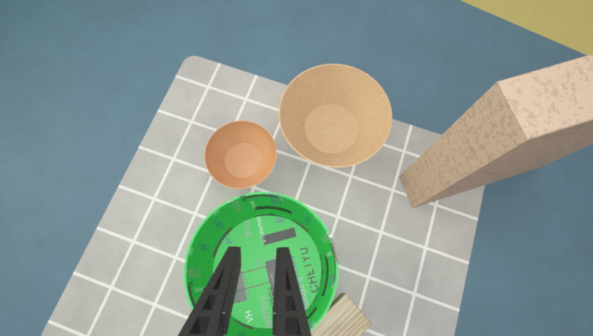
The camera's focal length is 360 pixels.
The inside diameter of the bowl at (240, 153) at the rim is 79mm.
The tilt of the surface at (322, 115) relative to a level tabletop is 0°.
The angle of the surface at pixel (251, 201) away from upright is 3°.
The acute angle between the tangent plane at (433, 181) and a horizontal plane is 90°.
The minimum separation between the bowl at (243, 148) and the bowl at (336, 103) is 18mm.
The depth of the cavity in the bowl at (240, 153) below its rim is 23mm.
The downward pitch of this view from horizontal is 73°.
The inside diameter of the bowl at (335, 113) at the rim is 123mm.
